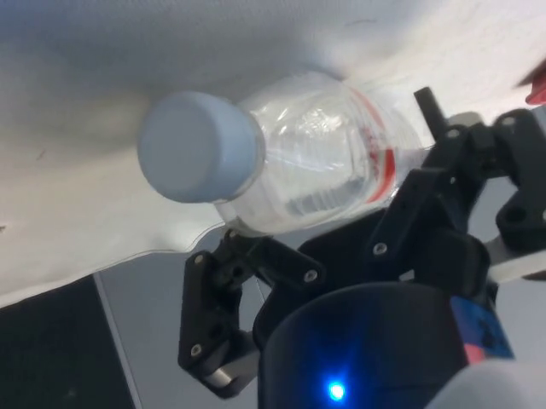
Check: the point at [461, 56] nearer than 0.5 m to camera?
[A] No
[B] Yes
B
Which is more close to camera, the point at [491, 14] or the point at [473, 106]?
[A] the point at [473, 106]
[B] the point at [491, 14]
B
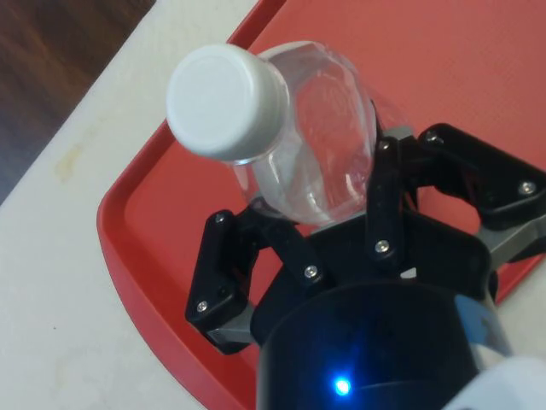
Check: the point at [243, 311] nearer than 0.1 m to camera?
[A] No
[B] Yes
A
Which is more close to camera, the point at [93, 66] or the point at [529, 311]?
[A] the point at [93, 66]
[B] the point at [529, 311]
B
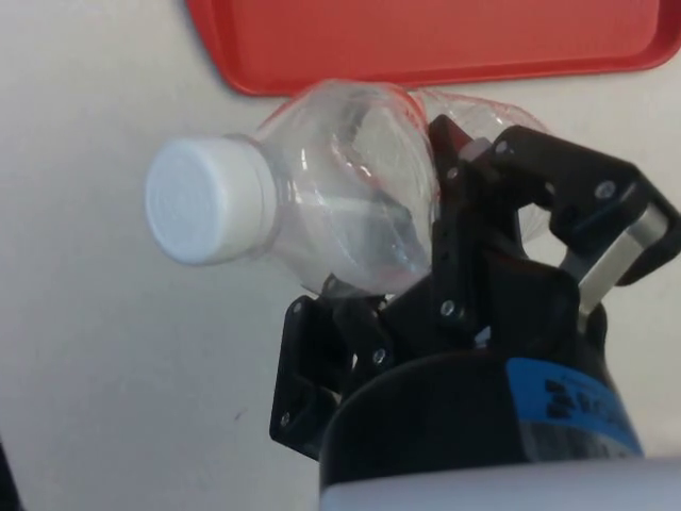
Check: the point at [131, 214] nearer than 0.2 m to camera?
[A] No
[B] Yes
A
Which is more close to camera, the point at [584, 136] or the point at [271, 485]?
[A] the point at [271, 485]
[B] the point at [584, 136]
B
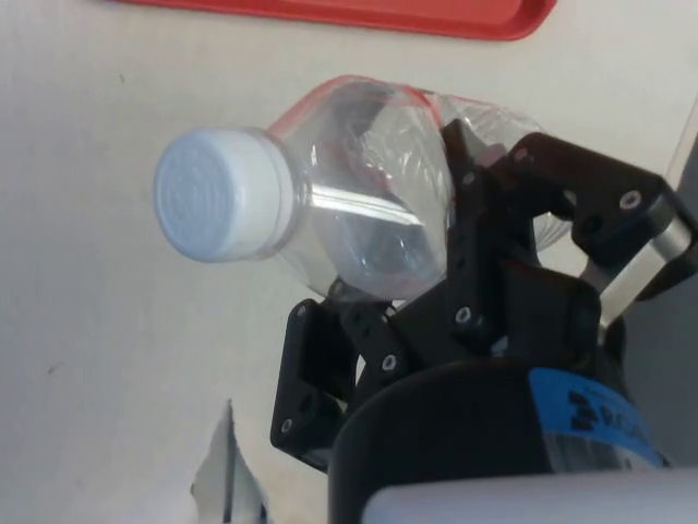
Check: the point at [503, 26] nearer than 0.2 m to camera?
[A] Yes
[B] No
B
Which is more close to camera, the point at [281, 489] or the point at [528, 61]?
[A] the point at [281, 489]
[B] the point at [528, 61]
B
